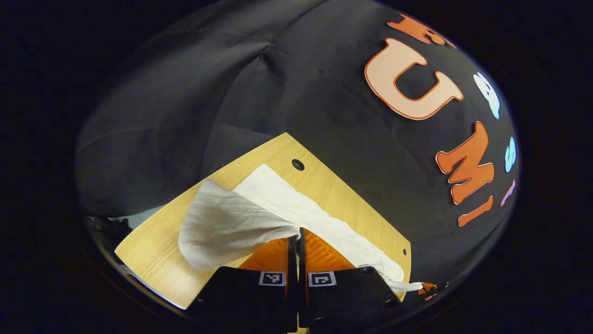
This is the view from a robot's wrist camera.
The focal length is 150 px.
[request] In this image, which is closer: point (176, 174) or point (264, 177)?
[A] point (176, 174)
[B] point (264, 177)
[reply] [B] point (264, 177)
[request] What is the depth value of point (221, 121)?
[A] 250 millimetres
[B] 526 millimetres
[reply] [B] 526 millimetres
[request] Guess how far point (240, 124) is from the lens.
[A] 2805 millimetres
[B] 1275 millimetres
[C] 580 millimetres
[reply] [C] 580 millimetres
